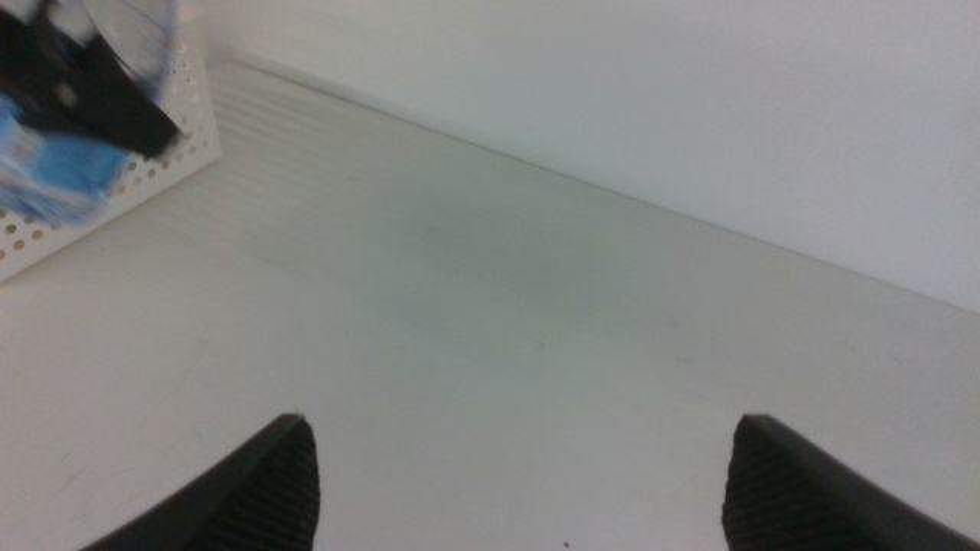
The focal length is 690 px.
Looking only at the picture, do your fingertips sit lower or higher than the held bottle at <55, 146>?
Lower.
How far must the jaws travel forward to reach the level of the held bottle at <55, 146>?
8.7 inches.
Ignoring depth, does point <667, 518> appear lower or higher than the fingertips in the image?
Lower.
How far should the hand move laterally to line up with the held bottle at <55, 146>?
Left by 8.2 inches.
